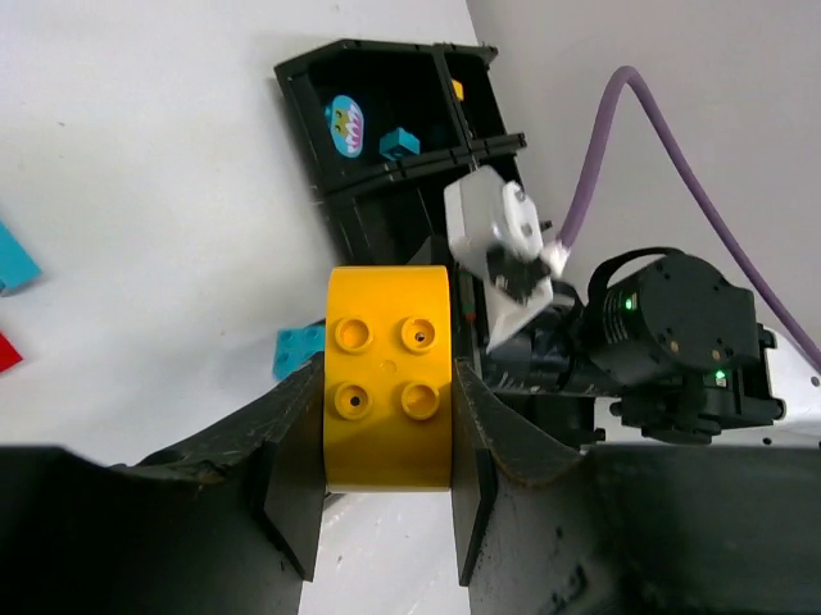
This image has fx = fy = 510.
Prompt: If the only one of the cyan lego @ (298, 345) and the yellow brick @ (386, 428) left unmoved is the one nearest the lens, is the yellow brick @ (386, 428) left unmoved?
Response: Yes.

Prompt: If the yellow brick @ (386, 428) and the cyan lego @ (298, 345) were towed in a line straight toward the camera, would the yellow brick @ (386, 428) be in front?
Response: Yes.

